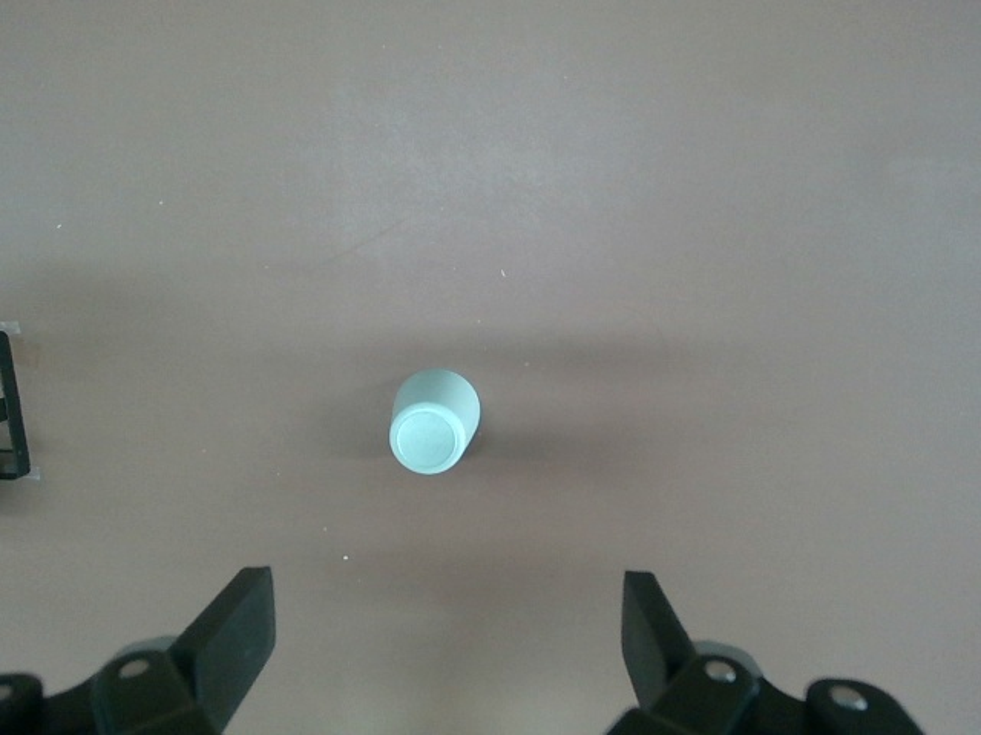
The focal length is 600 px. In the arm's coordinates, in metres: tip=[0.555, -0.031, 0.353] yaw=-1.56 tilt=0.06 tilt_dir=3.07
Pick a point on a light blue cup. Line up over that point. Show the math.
Light blue cup: at (437, 406)
Spot straight below the gripper: (479, 368)
Error right in the picture ≈ -0.029 m
Error up in the picture ≈ -0.014 m
Picture right, in the arm's axes = (cos(yaw), sin(yaw)) = (cos(-1.56), sin(-1.56)) = (0.011, -1.000)
Picture up, in the arm's axes = (-sin(yaw), cos(yaw)) = (1.000, 0.011)
Move = error right × picture right + error up × picture up = -0.029 × (0.011, -1.000) + (-0.014) × (1.000, 0.011) = (-0.014, 0.029) m
New position = tip + move = (0.555, -0.031) + (-0.014, 0.029) = (0.541, -0.002) m
Length of the move = √((-0.014)² + 0.029²) = 0.032 m
Lined up already (within 0.02 m)? 0.032 ≥ 0.02, so no
